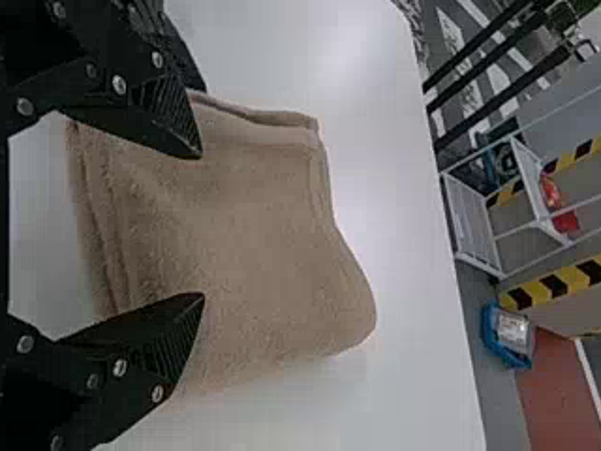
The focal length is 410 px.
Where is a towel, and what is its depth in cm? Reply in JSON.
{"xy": [213, 226], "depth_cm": 25.7}
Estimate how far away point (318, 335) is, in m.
0.271
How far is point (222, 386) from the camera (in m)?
0.230
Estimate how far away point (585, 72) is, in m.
2.316
